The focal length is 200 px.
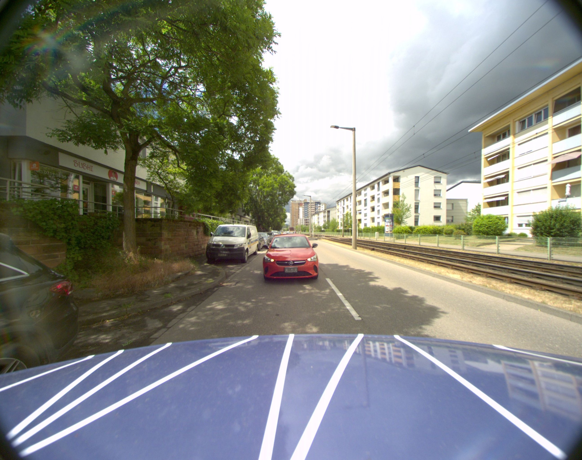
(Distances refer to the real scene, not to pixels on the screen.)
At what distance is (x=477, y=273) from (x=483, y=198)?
27.2 m

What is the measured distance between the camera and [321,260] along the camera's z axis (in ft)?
36.9

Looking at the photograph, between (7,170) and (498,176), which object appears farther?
(498,176)

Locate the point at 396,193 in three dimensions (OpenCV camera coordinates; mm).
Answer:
(21861, -8029, 42710)

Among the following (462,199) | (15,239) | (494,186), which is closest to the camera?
(15,239)

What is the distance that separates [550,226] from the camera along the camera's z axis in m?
12.9

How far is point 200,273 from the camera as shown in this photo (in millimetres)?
7343

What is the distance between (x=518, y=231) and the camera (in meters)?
22.3

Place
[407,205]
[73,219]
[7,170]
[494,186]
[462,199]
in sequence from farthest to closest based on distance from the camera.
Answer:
[462,199] → [407,205] → [494,186] → [7,170] → [73,219]

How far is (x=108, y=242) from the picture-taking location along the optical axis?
6644 millimetres

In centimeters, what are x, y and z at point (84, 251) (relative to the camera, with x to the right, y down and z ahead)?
(-573, 54, 564)

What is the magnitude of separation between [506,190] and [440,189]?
2094 cm

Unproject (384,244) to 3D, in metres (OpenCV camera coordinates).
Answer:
(10.97, 1.45, 24.39)

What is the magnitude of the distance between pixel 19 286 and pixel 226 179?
4.33 m

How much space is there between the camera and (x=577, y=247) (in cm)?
1274

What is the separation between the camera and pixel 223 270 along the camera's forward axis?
28.4 ft

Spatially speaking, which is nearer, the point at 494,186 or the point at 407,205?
the point at 494,186

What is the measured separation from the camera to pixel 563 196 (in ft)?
62.6

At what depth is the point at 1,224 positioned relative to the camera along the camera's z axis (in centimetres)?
346

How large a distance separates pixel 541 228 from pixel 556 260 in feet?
14.4

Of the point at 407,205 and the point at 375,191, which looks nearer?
the point at 407,205

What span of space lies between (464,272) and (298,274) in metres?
6.90

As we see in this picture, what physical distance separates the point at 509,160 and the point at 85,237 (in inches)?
1421
